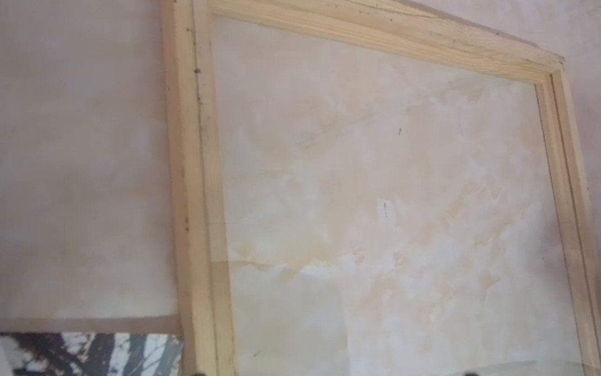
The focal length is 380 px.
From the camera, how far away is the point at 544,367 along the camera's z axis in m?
0.273

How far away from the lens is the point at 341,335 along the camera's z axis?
19.0cm

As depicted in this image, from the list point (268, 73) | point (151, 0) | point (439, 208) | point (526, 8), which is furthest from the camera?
point (526, 8)

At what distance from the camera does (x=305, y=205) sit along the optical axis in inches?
7.45

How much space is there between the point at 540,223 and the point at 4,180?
1.118ft

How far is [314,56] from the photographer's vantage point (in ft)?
0.673

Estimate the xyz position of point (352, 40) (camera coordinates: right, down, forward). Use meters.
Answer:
(0.031, -0.081, 0.220)

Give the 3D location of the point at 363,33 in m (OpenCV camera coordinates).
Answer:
(0.038, -0.085, 0.219)

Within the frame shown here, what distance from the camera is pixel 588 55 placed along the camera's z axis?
40.2cm

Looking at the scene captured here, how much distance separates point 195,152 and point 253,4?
81 mm

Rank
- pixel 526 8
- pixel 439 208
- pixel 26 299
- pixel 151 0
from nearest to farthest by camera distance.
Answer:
pixel 26 299
pixel 151 0
pixel 439 208
pixel 526 8

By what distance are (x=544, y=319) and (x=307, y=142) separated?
0.777 feet

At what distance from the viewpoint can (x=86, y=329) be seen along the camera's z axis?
140 millimetres

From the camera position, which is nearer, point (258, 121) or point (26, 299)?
point (26, 299)

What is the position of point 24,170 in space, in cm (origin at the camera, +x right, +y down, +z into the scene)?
(-9.2, -0.6, 13.7)

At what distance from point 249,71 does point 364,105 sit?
0.070 metres

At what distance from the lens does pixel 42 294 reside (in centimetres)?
13.5

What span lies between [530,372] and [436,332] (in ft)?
0.343

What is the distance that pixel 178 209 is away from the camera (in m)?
0.151

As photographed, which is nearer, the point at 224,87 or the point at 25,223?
the point at 25,223

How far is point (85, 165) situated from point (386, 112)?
157 mm

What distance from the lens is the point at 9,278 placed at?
0.131 m

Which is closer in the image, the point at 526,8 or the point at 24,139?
the point at 24,139
